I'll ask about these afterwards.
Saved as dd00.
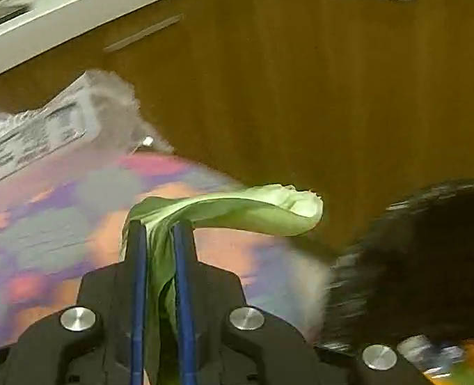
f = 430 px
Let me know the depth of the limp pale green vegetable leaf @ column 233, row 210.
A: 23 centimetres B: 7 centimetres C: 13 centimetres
C
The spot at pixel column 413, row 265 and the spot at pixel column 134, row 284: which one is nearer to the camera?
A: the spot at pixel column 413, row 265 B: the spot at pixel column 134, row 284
B
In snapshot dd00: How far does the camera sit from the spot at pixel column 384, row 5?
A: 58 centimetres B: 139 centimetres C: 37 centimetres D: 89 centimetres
A
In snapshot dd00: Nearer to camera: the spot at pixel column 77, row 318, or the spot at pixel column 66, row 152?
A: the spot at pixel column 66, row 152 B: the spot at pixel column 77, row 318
B
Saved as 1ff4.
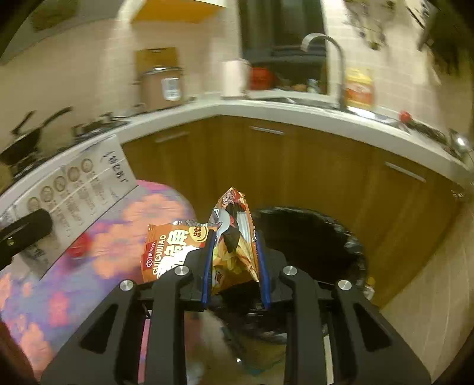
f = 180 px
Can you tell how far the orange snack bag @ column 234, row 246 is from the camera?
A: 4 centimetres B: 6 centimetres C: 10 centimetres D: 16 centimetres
C
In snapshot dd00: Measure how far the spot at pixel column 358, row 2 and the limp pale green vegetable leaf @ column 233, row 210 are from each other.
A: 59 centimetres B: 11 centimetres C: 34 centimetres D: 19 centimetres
A
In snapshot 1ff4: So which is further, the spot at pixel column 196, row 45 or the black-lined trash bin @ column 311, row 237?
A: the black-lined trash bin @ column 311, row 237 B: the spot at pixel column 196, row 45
B
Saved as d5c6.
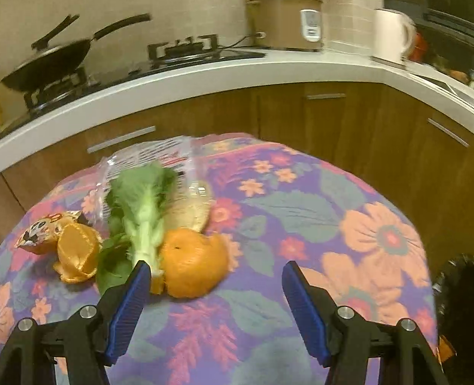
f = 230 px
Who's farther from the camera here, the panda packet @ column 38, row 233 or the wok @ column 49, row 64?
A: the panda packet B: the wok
B
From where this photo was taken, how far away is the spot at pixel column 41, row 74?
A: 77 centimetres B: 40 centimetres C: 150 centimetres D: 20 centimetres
B
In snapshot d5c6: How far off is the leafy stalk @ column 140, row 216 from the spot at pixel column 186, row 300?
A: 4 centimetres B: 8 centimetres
B
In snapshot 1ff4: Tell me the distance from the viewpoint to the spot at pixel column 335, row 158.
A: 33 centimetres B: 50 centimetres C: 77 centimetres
B
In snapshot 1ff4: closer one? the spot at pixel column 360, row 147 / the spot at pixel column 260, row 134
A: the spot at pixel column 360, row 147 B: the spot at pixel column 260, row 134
A
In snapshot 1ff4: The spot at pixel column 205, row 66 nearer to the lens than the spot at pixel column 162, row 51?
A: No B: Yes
A
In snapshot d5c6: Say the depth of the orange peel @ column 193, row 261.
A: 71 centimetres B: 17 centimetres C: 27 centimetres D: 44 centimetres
B
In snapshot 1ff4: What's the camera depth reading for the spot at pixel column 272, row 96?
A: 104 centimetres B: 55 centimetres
A
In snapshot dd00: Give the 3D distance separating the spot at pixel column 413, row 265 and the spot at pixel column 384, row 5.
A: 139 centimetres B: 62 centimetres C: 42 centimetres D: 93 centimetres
C
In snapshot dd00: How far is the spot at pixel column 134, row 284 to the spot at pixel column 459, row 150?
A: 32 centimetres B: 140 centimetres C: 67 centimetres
C
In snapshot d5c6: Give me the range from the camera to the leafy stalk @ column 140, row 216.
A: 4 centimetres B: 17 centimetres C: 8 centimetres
B
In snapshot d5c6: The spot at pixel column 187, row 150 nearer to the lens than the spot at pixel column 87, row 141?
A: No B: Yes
B
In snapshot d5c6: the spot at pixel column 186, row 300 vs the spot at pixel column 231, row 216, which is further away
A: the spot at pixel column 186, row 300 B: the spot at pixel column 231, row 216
B
